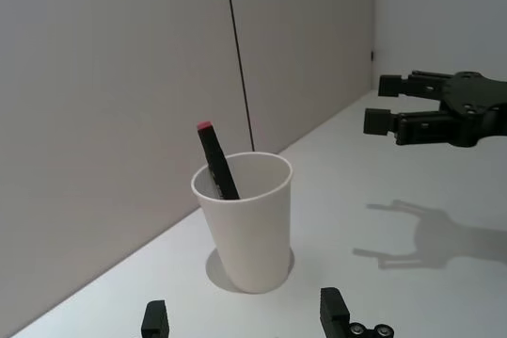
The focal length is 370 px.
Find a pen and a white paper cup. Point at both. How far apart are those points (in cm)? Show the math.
Pen: at (220, 172), depth ≈ 33.5 cm
White paper cup: at (249, 227), depth ≈ 30.4 cm
Offset across the image ≈ 5.2 cm
Depth offset = 33.5 − 30.4 = 3.1 cm
Straight-line distance = √(offset across the image² + depth offset²) = √(5.2² + 3.1²) = 6.1 cm
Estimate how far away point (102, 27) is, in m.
0.357
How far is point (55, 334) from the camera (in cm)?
34.6
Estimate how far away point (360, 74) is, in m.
0.775
